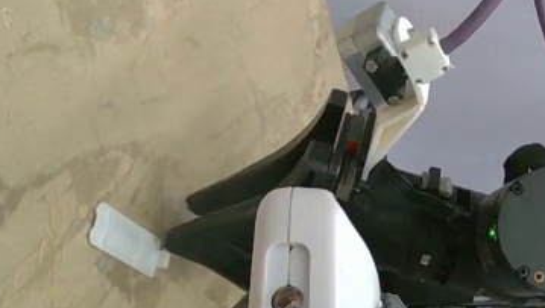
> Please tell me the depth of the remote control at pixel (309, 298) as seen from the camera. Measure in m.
0.102 metres.
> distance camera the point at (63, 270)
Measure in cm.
Close to 33.1 centimetres.
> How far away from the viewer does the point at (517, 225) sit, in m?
Approximately 0.269 metres.
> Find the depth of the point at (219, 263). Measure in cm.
Maybe 37.6 centimetres.
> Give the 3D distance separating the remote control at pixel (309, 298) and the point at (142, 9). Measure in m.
Straight line: 0.342 metres.
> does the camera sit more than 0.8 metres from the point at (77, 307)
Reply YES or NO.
NO
